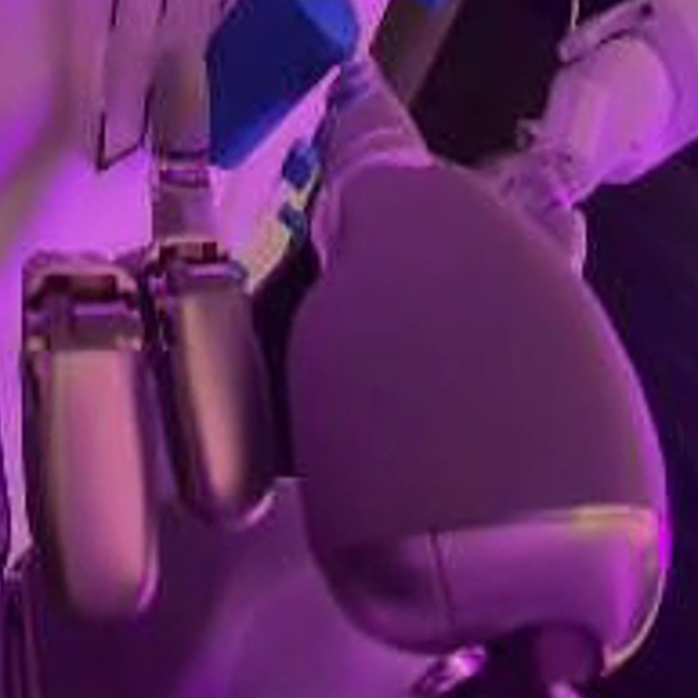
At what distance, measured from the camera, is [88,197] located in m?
0.134

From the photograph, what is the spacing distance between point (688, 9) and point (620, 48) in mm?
82

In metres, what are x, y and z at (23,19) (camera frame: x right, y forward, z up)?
(-0.067, 0.075, 0.052)

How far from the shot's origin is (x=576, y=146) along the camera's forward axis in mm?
351

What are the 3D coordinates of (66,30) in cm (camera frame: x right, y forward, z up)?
(-6.5, 8.8, 5.7)

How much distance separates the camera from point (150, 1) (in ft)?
0.336

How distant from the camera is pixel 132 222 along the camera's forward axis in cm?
16.7

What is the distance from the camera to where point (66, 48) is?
9.2cm

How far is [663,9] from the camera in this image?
0.341 metres

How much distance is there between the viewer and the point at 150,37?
0.110 meters

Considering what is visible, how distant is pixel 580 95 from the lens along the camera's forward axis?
0.354 meters

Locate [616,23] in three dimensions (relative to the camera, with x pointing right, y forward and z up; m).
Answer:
(0.244, 0.355, 0.210)

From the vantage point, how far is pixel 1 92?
0.268 ft
